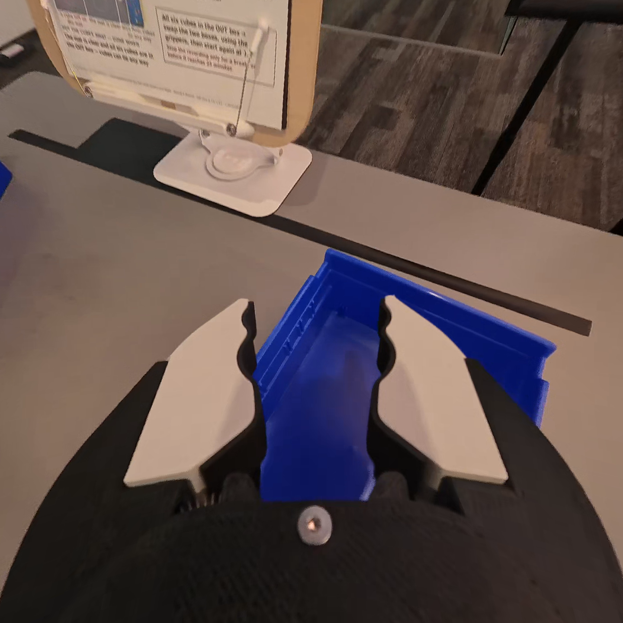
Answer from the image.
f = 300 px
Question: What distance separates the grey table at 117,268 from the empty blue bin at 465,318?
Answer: As the crow flies, the grey table at 117,268 to the empty blue bin at 465,318 is 436 millimeters.

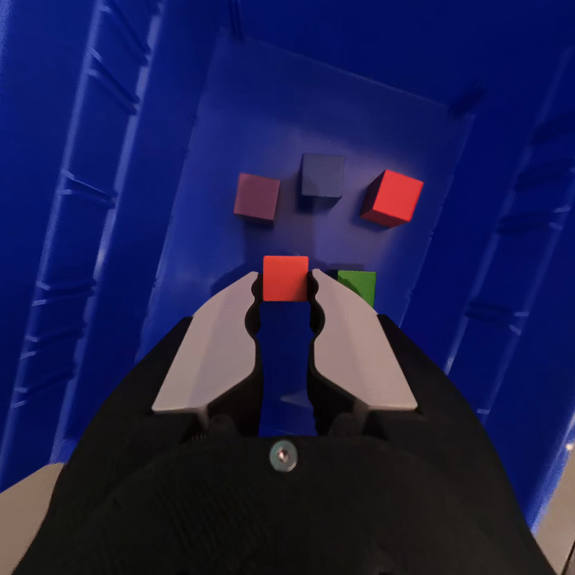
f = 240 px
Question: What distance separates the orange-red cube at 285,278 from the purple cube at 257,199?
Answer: As the crow flies, the orange-red cube at 285,278 to the purple cube at 257,199 is 53 millimeters.

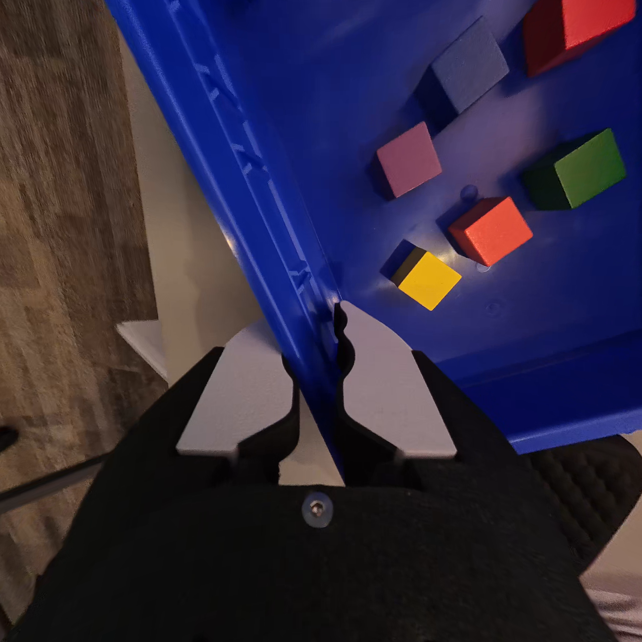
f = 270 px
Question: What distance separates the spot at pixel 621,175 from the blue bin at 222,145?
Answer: As the crow flies, the spot at pixel 621,175 to the blue bin at 222,145 is 176 millimeters.

